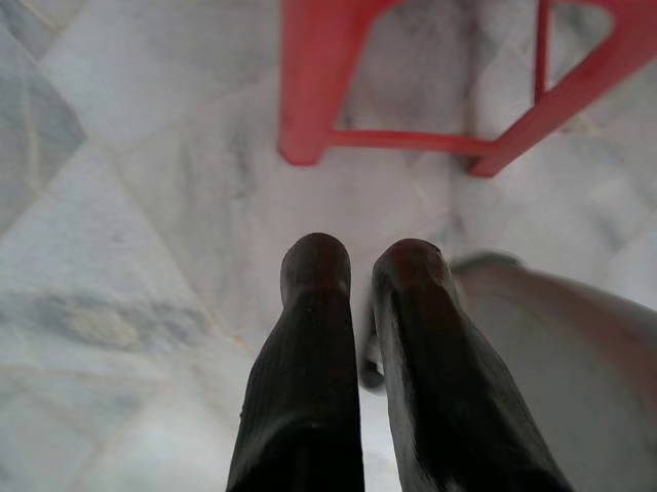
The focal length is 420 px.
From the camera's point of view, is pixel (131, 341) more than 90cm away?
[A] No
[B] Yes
[A] No
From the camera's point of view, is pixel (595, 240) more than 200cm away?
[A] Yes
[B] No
[B] No
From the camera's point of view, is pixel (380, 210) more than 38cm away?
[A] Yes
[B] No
[A] Yes
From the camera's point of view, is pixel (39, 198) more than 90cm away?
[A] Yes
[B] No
[B] No
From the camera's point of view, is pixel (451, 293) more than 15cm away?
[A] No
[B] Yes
[A] No
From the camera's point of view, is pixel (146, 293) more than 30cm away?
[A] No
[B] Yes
[B] Yes
